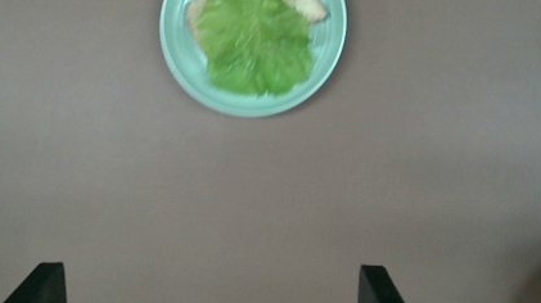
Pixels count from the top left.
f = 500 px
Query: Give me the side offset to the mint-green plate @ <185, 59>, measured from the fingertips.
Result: 5 cm to the left, approximately.
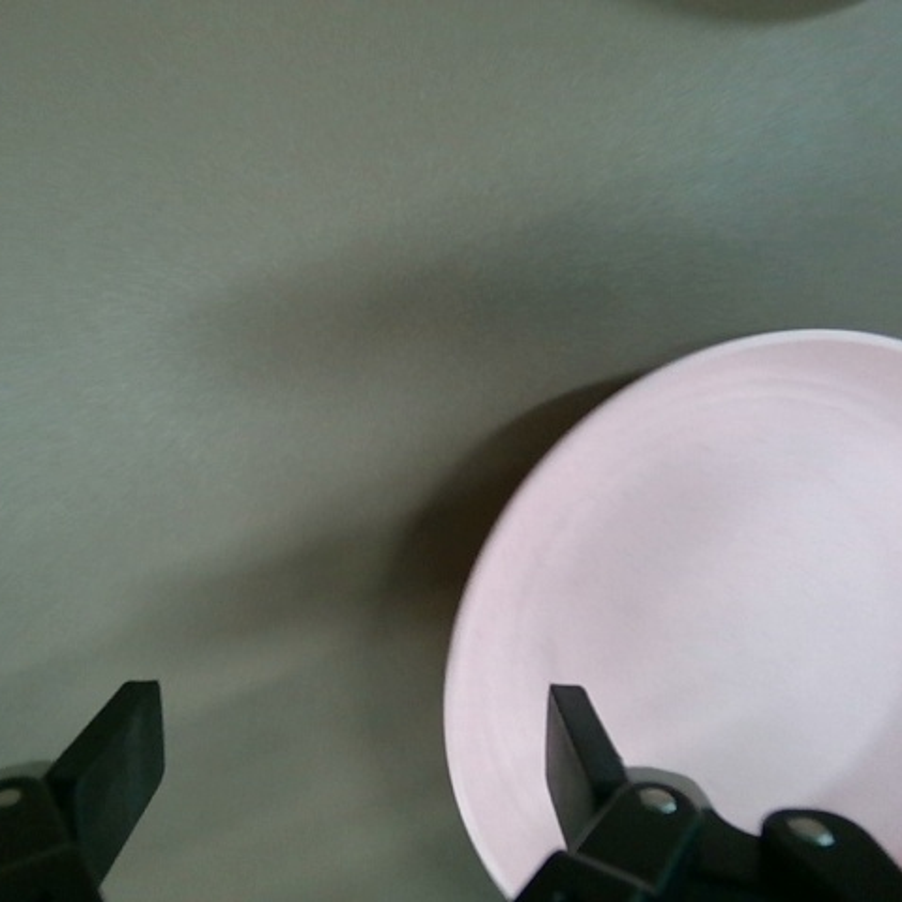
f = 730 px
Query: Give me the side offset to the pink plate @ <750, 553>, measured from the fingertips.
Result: 12 cm to the right, approximately.
